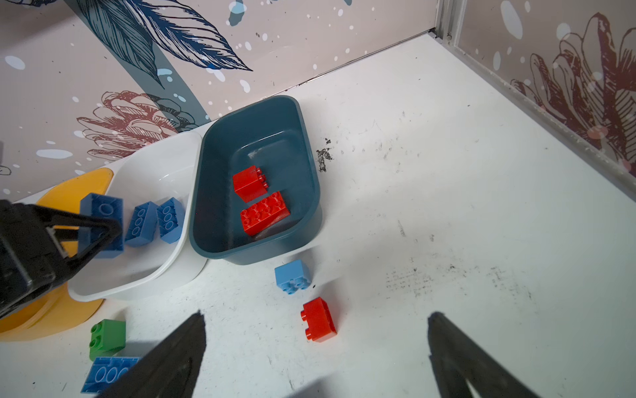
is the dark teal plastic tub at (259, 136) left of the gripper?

yes

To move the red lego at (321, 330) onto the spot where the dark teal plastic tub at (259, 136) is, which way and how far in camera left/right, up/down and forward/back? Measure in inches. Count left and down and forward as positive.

[4.3, -8.6, 7.9]

